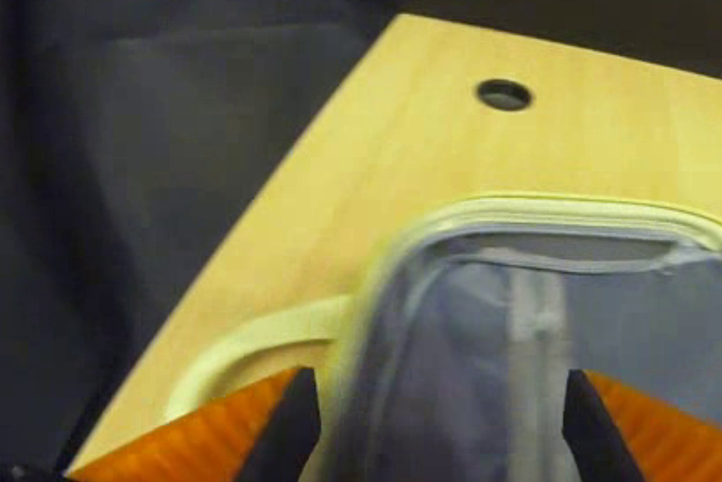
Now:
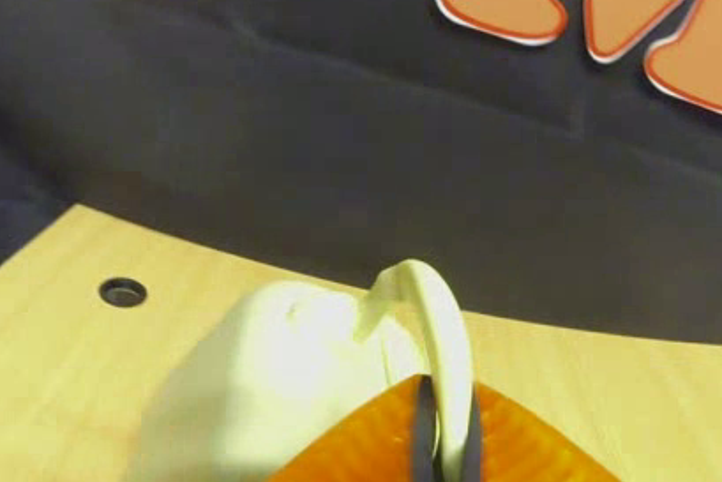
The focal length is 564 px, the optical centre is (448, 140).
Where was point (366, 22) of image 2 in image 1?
out of view
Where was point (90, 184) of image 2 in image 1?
out of view
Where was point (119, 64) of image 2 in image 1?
out of view
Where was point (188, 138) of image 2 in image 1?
out of view
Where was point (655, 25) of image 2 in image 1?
out of view
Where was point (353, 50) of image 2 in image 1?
out of view
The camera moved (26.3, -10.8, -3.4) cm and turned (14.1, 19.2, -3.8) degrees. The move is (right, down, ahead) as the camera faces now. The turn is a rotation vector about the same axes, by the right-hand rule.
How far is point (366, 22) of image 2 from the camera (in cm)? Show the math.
Match in image 1: out of view, so can't triangulate
Depth by eye ~ 52.9 cm
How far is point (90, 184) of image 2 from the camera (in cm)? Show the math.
Match in image 1: out of view, so can't triangulate
Depth by eye ~ 64.4 cm
